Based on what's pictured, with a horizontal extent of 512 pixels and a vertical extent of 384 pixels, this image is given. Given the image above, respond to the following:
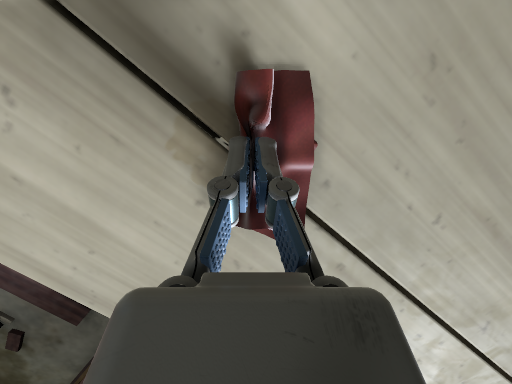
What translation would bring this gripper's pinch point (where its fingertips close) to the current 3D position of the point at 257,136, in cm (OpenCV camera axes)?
(0.3, -2.0, 0.8)

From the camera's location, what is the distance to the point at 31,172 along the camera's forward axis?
0.502ft

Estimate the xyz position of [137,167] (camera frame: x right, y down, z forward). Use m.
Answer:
(-0.085, -0.018, 0.154)

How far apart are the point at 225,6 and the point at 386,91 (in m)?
0.113

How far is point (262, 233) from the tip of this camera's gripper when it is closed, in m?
0.063

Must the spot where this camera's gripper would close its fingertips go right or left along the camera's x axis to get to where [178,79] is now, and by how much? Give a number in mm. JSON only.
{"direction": "left", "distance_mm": 47}

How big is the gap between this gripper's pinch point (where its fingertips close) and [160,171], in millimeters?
70

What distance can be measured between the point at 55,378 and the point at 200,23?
227.8cm

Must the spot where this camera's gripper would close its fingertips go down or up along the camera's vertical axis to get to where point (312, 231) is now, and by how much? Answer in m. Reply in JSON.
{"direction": "down", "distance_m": 0.049}

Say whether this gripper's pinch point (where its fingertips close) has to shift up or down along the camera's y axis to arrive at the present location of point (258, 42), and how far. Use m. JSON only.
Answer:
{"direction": "up", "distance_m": 0.074}

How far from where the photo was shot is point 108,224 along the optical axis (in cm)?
16.8

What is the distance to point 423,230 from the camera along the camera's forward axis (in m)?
0.178

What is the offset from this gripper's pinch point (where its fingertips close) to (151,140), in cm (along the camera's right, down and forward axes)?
(-7.0, -1.9, 1.3)

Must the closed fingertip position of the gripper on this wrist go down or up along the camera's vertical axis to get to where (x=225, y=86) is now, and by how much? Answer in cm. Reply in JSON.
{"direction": "up", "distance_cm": 5.1}

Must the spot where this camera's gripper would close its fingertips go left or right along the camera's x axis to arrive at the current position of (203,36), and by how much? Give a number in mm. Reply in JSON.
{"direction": "left", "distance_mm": 29}

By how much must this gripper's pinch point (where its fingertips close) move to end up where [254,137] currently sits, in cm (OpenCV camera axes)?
(0.1, -1.9, 0.5)

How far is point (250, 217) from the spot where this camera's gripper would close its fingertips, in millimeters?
34

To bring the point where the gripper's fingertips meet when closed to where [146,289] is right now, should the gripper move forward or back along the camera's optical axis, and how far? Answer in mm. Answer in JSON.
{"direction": "back", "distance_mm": 80}

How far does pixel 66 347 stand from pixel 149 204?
1.871 metres

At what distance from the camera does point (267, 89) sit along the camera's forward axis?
123 mm
